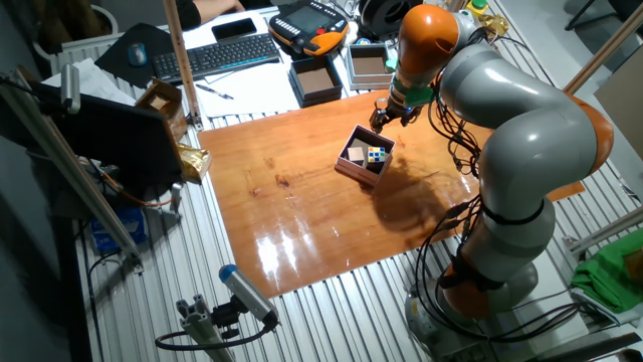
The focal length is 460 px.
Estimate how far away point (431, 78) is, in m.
1.076
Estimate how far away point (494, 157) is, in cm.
72.1
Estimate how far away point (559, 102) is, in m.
0.755
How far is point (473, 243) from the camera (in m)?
0.917
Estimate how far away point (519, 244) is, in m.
0.831
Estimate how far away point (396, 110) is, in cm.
121.0
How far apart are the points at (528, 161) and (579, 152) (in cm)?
8.1
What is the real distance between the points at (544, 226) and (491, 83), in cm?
26.9
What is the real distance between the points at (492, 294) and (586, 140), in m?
0.367
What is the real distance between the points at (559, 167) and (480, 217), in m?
0.224
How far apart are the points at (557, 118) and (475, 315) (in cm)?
44.9
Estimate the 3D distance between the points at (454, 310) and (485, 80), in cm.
47.7
